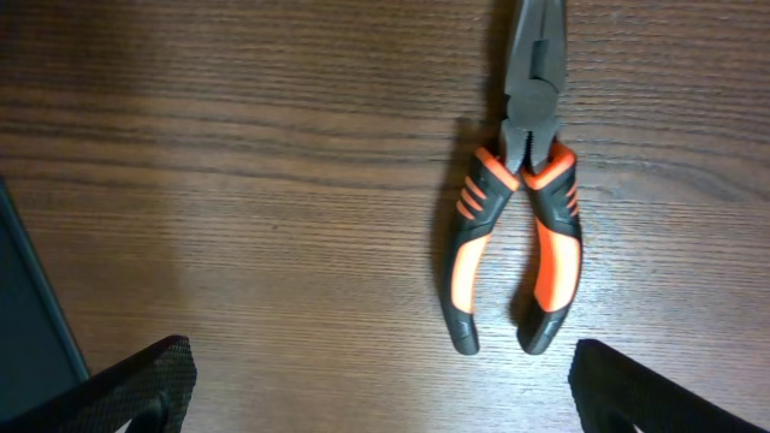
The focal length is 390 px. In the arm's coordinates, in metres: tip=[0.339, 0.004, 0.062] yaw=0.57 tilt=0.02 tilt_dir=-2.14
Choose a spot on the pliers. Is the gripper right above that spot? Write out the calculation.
Pliers: pixel (533, 155)
Spot straight below the gripper: (385, 225)
Offset right in the picture ~ 0.050 m
Offset up in the picture ~ 0.035 m
Picture right, in the arm's axes = (cos(yaw), sin(yaw)) = (cos(0.57), sin(0.57)) = (0.842, 0.540)
Picture up, in the arm's axes = (-sin(yaw), cos(yaw)) = (-0.540, 0.842)
Move = offset right * picture right + offset up * picture up = 0.050 * (0.842, 0.540) + 0.035 * (-0.540, 0.842) = (0.023, 0.056) m
Goal = tip + move = (0.339, 0.004) + (0.023, 0.056) = (0.362, 0.060) m
Distance to move = sqrt(0.023**2 + 0.056**2) = 0.061 m
Lined up (within 0.02 m)? 0.061 >= 0.02, so no
